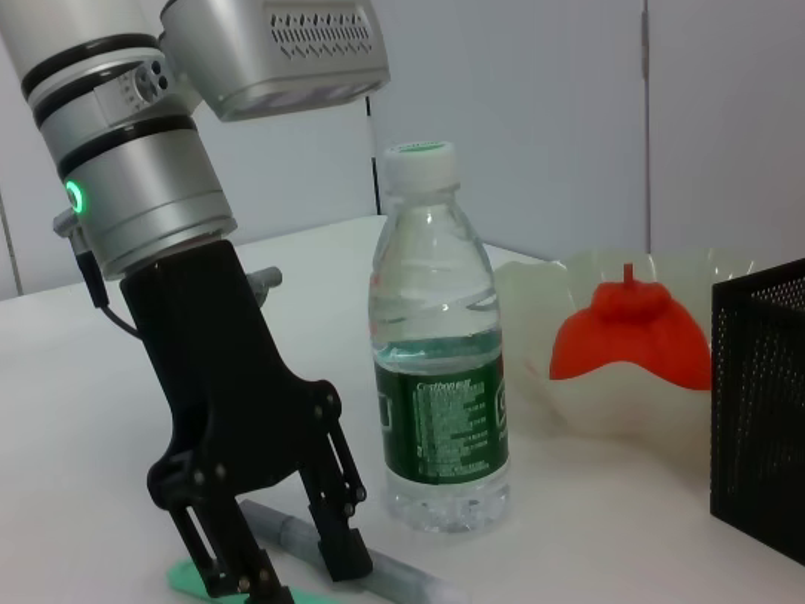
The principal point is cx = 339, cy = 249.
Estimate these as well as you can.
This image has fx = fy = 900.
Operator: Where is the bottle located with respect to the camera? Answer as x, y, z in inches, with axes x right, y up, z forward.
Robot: 1.6, -0.9, 15.6
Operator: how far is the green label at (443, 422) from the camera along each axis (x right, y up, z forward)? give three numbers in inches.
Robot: 1.8, -3.1, 16.0
